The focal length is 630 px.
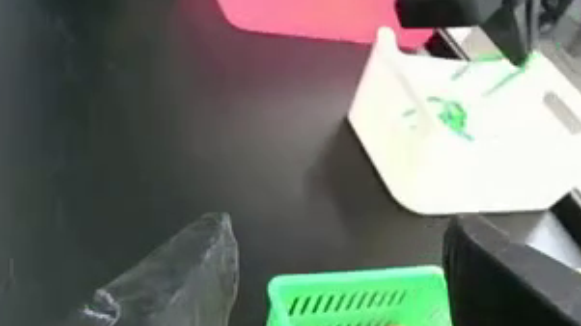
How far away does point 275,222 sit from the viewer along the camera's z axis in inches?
16.57

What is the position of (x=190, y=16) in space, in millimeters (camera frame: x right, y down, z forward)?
(-92, -134, 568)

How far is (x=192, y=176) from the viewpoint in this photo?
1.385 ft

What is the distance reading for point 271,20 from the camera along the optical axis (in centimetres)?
58.1

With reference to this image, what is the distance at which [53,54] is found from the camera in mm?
457

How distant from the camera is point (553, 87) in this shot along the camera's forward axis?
573mm

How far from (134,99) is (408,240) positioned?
22.4 cm

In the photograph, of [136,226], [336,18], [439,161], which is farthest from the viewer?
[336,18]

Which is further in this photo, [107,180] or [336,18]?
[336,18]

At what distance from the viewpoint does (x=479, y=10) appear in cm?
37.3

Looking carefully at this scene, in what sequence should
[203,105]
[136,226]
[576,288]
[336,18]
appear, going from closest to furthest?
[576,288] < [136,226] < [203,105] < [336,18]

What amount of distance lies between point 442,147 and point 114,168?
22.0cm

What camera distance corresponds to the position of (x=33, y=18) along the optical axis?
18.88 inches

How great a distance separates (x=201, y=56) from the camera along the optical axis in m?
0.526

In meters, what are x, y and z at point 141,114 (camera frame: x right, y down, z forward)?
(-0.106, -0.035, 0.448)

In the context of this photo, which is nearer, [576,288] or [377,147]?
[576,288]

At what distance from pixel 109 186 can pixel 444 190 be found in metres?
0.239

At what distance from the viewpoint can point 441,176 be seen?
0.452m

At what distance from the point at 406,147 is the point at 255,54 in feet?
0.565

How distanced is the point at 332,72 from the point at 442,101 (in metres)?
0.105

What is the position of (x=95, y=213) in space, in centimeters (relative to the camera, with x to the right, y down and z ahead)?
(-11.5, 2.9, 37.0)

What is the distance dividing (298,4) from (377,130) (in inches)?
6.13

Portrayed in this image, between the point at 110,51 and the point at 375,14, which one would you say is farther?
the point at 375,14
